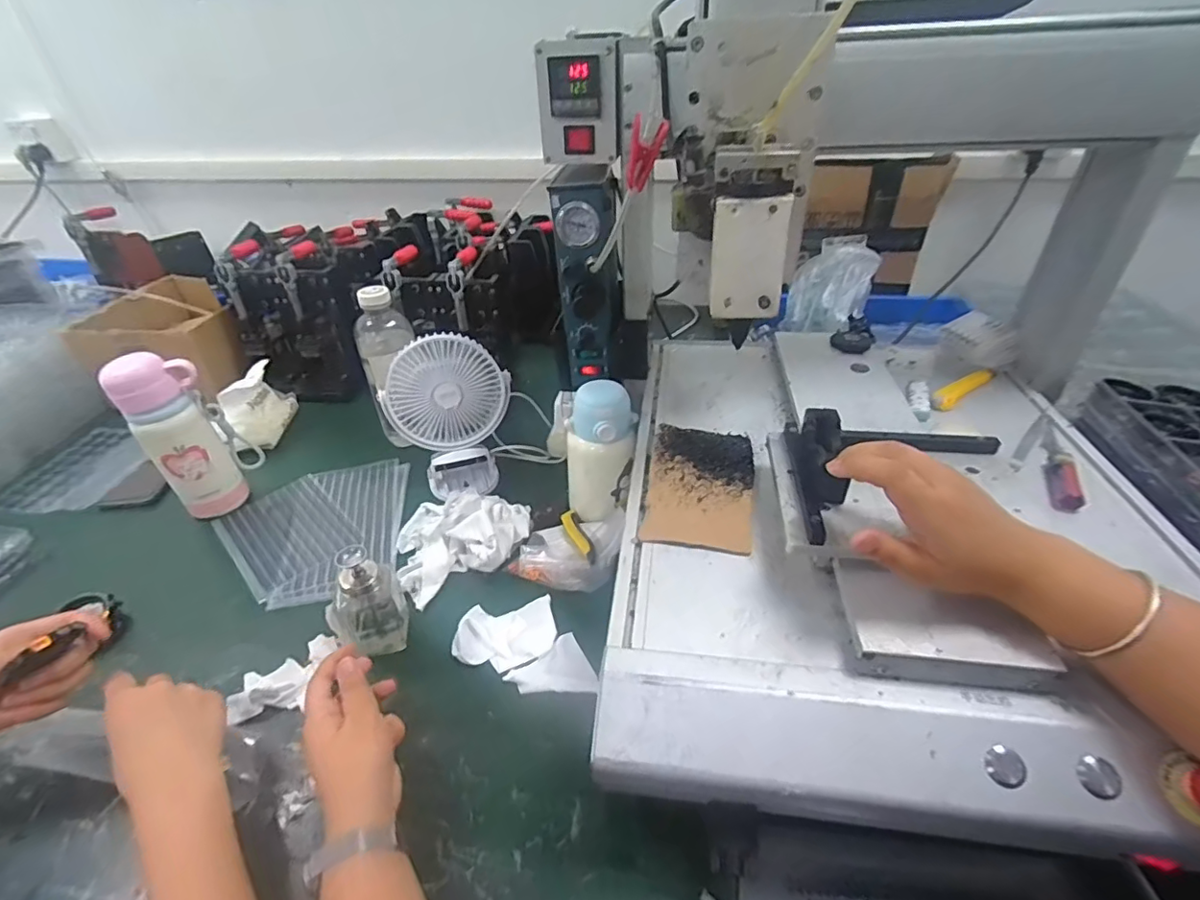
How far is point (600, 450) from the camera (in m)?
0.61
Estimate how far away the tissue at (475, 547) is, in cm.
65.3
